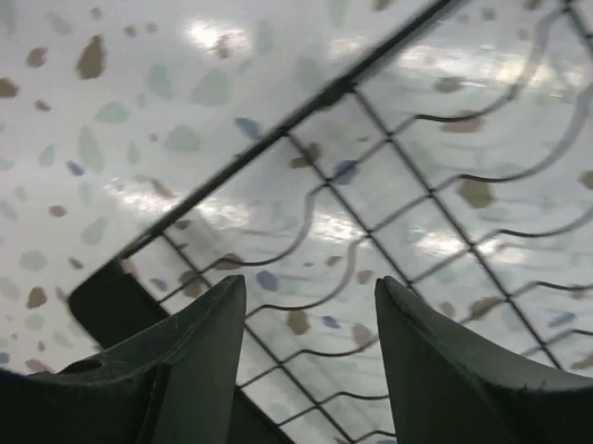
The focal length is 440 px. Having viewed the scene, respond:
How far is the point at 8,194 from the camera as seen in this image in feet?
0.902

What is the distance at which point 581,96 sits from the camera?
0.686 feet

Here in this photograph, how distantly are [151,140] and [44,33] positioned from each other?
0.077m

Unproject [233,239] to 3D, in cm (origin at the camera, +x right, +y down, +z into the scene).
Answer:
(-3.7, 1.1, 26.2)

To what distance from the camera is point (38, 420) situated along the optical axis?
0.046 meters

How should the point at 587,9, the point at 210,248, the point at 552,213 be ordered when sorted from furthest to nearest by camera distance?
the point at 210,248, the point at 552,213, the point at 587,9

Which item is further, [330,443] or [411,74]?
[330,443]

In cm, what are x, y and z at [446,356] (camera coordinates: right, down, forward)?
(2.8, 2.5, 7.9)

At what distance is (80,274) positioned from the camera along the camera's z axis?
286 millimetres

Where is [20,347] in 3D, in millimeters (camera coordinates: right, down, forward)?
(-196, 90, 314)

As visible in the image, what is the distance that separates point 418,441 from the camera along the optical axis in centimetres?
9.0

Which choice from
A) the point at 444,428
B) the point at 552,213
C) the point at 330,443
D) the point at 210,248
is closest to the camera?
the point at 444,428

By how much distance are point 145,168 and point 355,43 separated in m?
0.135

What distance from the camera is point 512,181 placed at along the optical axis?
22.7 centimetres

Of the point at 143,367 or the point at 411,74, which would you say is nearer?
the point at 143,367

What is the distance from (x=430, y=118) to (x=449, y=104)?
1.1 centimetres

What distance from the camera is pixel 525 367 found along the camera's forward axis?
0.071 metres

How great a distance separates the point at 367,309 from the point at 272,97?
135 millimetres

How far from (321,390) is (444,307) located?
99 millimetres

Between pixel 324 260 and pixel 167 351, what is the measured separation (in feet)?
0.582

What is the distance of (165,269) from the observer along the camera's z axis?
0.903 ft

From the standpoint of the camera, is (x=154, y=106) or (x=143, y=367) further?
(x=154, y=106)

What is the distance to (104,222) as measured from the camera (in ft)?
0.889
